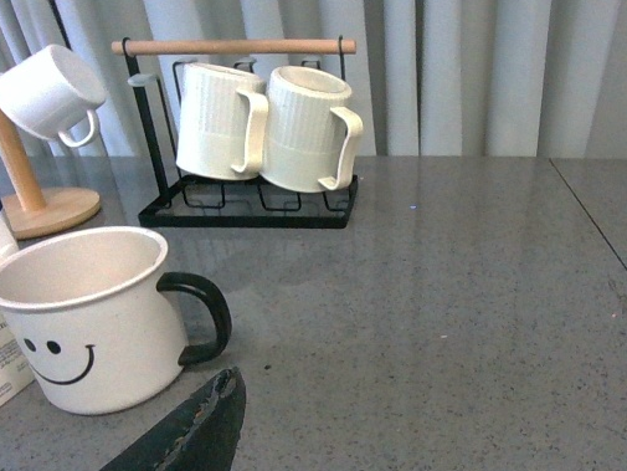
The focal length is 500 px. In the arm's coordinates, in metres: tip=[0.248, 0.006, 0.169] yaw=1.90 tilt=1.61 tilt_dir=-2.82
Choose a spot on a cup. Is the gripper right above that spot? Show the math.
Cup: pixel (85, 317)
Where the gripper would land: below the picture
Error right in the picture: about -0.162 m
Error up in the picture: about 0.128 m
Picture right, in the arm's axes = (cos(yaw), sin(yaw)) = (cos(1.90), sin(1.90)) = (-0.323, 0.946)
Picture up, in the arm's axes = (-sin(yaw), cos(yaw)) = (-0.946, -0.323)
Move = error right * picture right + error up * picture up = -0.162 * (-0.323, 0.946) + 0.128 * (-0.946, -0.323) = (-0.069, -0.195) m
Goal = tip + move = (0.248, 0.006) + (-0.069, -0.195) = (0.179, -0.189) m
Length of the move = sqrt((-0.069)^2 + (-0.195)^2) = 0.207 m
Lined up (within 0.02 m)? 0.207 >= 0.02, so no
